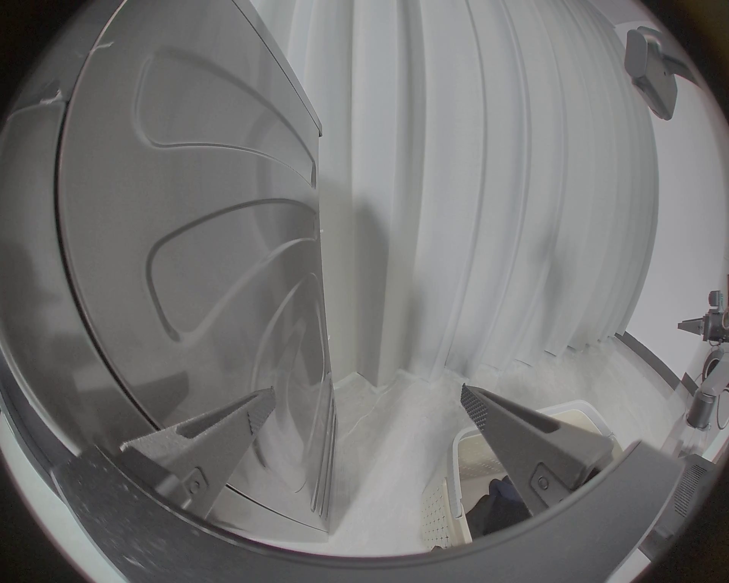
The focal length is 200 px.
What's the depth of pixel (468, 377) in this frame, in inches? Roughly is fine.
About 30 inches from the camera.

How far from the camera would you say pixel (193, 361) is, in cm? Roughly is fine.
Close to 7 centimeters.

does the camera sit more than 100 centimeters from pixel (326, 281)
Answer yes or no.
No

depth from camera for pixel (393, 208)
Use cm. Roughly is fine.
Around 48 centimeters.

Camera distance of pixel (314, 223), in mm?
Looks like 307 millimeters.

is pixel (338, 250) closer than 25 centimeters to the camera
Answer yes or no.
No

